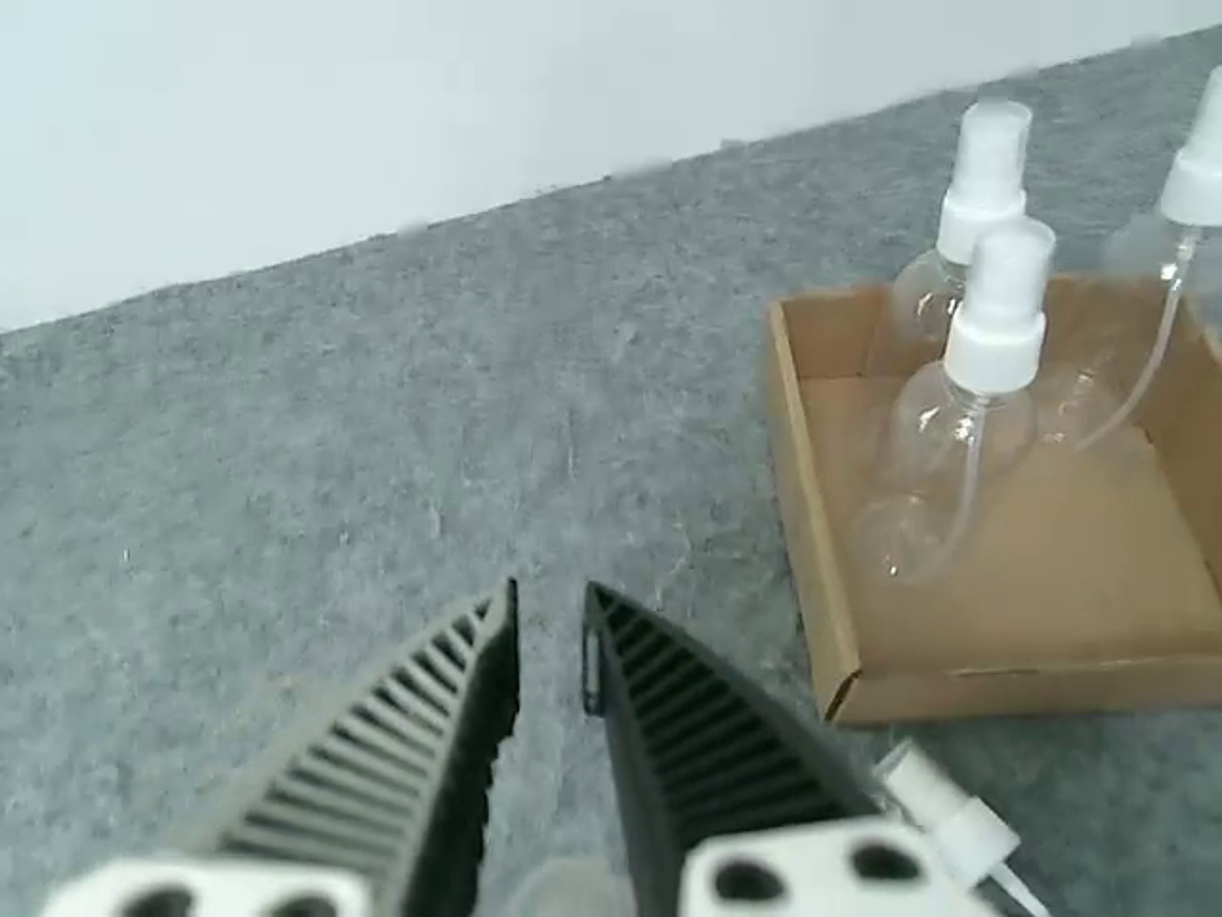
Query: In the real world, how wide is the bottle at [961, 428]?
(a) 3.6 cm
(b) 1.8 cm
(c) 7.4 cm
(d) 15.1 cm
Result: a
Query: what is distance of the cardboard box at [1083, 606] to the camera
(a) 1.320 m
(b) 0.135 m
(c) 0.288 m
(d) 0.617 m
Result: c
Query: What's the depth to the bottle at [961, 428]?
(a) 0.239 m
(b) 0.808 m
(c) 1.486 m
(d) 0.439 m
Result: a
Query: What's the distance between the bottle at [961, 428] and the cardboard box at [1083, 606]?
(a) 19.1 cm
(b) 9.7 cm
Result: b
